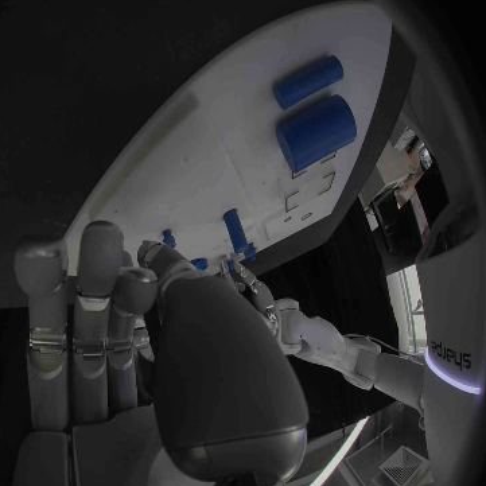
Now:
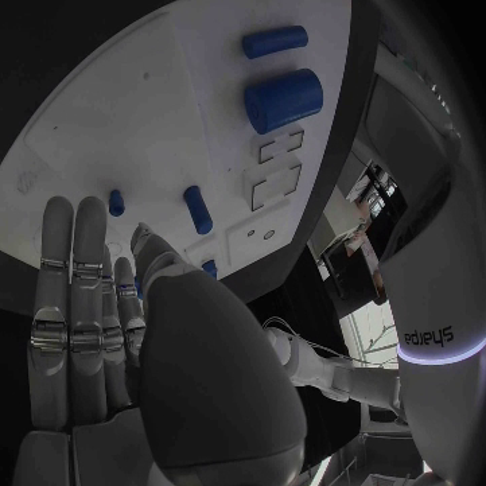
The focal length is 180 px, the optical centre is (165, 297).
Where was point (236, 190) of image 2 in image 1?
[271, 194]
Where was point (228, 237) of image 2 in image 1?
[265, 225]
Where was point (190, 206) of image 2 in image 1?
[228, 227]
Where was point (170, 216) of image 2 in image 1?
[212, 229]
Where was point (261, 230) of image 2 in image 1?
[298, 215]
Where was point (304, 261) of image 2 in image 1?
[354, 210]
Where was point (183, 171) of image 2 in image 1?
[221, 204]
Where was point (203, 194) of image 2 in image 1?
[240, 214]
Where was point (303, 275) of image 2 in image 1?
[351, 223]
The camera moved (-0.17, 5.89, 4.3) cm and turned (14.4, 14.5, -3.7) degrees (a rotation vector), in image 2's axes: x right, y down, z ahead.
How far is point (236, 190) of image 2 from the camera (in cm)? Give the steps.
Match in image 1: (271, 194)
Lens distortion: too large to triangulate
Depth by eye ≈ 18.8 cm
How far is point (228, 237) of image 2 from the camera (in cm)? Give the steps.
Match in image 1: (265, 225)
Lens distortion: too large to triangulate
Depth by eye ≈ 25.6 cm
